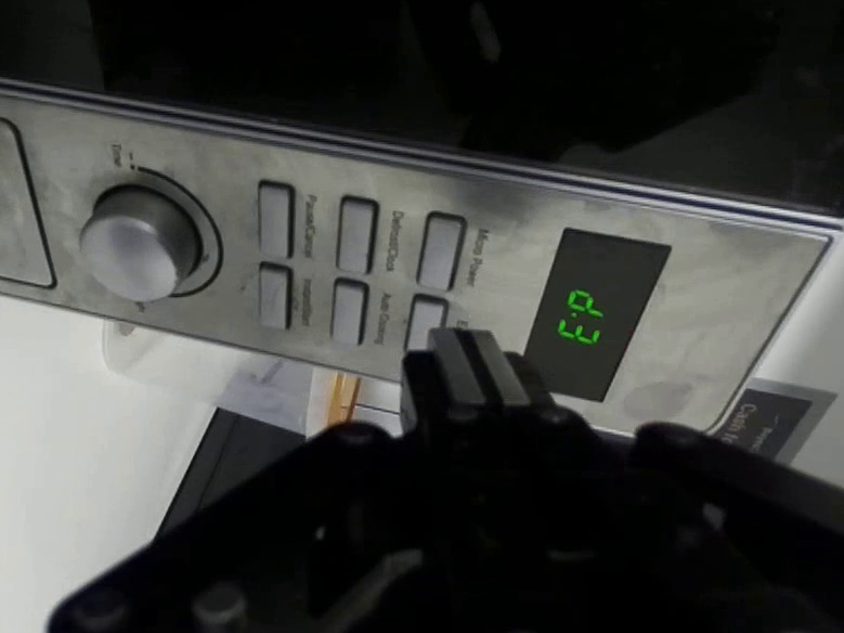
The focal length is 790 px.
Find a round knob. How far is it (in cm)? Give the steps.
Pixel: (139, 237)
Edge pixels: (95, 205), (180, 281)
Apparent size = √((180 - 95)² + (281 - 205)²) = 114 px
True size ≈ 3.0 cm
Distance from the camera = focal length × true size / apparent size = 790 × 3.0 / 114 = 20.8 cm
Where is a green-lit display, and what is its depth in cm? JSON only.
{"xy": [582, 302], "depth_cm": 19.9}
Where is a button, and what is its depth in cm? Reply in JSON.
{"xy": [442, 224], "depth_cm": 19.2}
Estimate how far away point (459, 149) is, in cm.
17.8
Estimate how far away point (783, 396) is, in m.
0.794
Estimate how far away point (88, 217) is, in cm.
22.1
